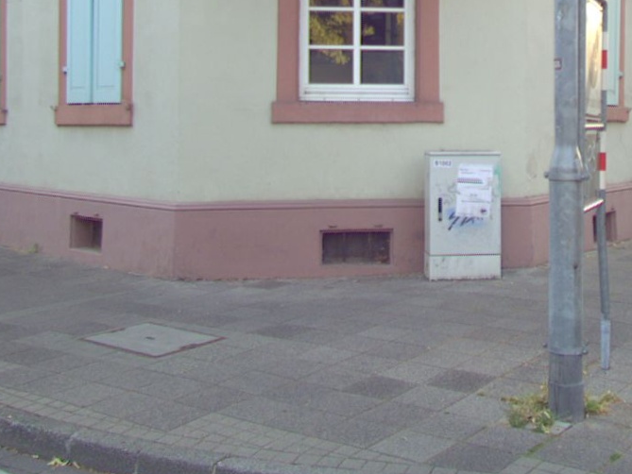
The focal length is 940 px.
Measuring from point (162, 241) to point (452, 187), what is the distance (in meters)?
2.49

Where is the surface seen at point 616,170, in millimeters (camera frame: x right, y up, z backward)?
(3137, 657, -9612)

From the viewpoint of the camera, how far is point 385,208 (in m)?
8.06

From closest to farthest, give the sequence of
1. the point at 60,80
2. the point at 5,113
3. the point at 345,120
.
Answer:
the point at 345,120 < the point at 60,80 < the point at 5,113

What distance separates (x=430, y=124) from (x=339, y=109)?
2.60ft

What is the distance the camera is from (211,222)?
316 inches

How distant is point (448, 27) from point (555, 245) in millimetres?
2149

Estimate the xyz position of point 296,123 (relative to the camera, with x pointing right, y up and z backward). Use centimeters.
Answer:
(-16, 93, -796)

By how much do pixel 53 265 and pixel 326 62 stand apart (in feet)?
10.8

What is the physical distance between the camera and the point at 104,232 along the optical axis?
8.91 metres

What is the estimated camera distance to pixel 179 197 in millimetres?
8031

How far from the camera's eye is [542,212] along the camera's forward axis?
26.9ft

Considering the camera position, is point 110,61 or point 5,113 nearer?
point 110,61

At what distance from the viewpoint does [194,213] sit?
7.99m

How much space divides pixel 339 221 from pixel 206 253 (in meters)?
1.13

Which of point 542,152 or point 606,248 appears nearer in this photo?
point 542,152

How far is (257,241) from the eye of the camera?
8010mm

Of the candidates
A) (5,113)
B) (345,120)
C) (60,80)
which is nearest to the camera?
(345,120)

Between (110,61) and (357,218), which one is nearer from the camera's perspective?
(357,218)

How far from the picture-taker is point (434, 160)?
25.7ft

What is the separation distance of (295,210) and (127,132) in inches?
69.7

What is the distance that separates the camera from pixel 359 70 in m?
8.11

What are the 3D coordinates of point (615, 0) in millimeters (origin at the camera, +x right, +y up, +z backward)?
(3111, 2363, -9364)
